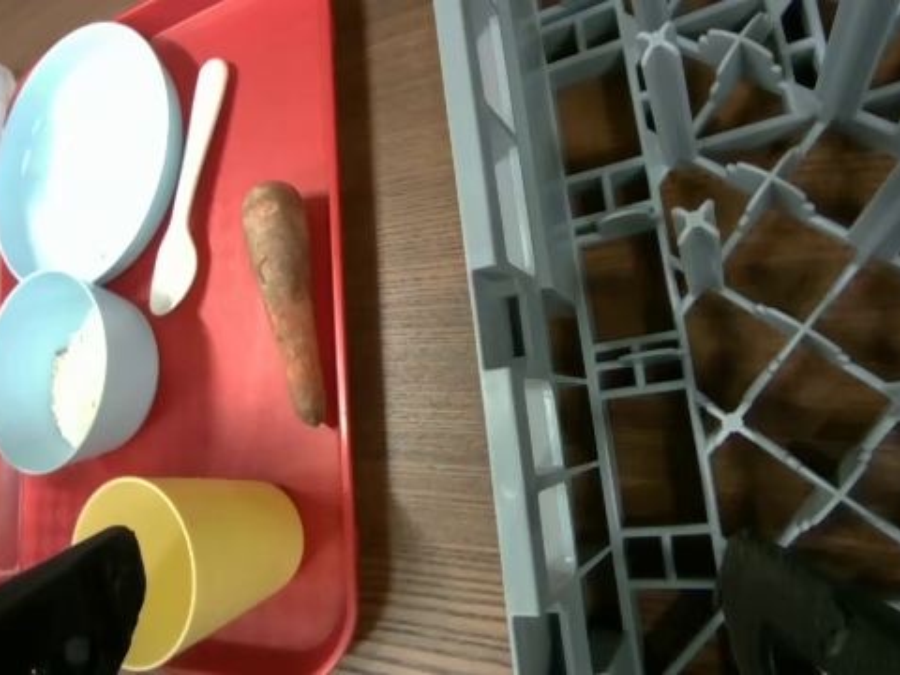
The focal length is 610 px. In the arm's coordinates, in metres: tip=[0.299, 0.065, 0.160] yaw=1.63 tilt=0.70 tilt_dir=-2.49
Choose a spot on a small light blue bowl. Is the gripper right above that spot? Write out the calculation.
Small light blue bowl: pixel (47, 308)
Spot straight below the gripper: (583, 485)
Offset right in the image: about -0.336 m
Offset up in the image: about 0.088 m
Image right, in the arm's axes = (cos(yaw), sin(yaw)) = (cos(1.63), sin(1.63)) = (-0.059, 0.998)
Image up, in the arm's axes = (-sin(yaw), cos(yaw)) = (-0.998, -0.059)
Move = offset right * image right + offset up * image up = -0.336 * (-0.059, 0.998) + 0.088 * (-0.998, -0.059) = (-0.068, -0.341) m
New position = tip + move = (0.299, 0.065) + (-0.068, -0.341) = (0.231, -0.276) m
Distance to move = sqrt((-0.068)^2 + (-0.341)^2) = 0.348 m
Lined up (within 0.02 m)? 0.348 >= 0.02, so no
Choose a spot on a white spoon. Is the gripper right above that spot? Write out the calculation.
White spoon: pixel (177, 254)
Spot straight below the gripper: (583, 485)
Offset right in the image: about -0.244 m
Offset up in the image: about 0.117 m
Image right, in the arm's axes = (cos(yaw), sin(yaw)) = (cos(1.63), sin(1.63)) = (-0.059, 0.998)
Image up, in the arm's axes = (-sin(yaw), cos(yaw)) = (-0.998, -0.059)
Move = offset right * image right + offset up * image up = -0.244 * (-0.059, 0.998) + 0.117 * (-0.998, -0.059) = (-0.102, -0.250) m
New position = tip + move = (0.299, 0.065) + (-0.102, -0.250) = (0.197, -0.185) m
Distance to move = sqrt((-0.102)^2 + (-0.250)^2) = 0.270 m
Lined up (within 0.02 m)? 0.270 >= 0.02, so no
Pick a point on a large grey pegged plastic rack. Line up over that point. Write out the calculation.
Large grey pegged plastic rack: pixel (501, 36)
Spot straight below the gripper: (583, 485)
Offset right in the image: about -0.022 m
Offset up in the image: about 0.158 m
Image right, in the arm's axes = (cos(yaw), sin(yaw)) = (cos(1.63), sin(1.63)) = (-0.059, 0.998)
Image up, in the arm's axes = (-sin(yaw), cos(yaw)) = (-0.998, -0.059)
Move = offset right * image right + offset up * image up = -0.022 * (-0.059, 0.998) + 0.158 * (-0.998, -0.059) = (-0.156, -0.031) m
New position = tip + move = (0.299, 0.065) + (-0.156, -0.031) = (0.143, 0.034) m
Distance to move = sqrt((-0.156)^2 + (-0.031)^2) = 0.159 m
Already lined up (within 0.02 m)? 0.159 >= 0.02, so no
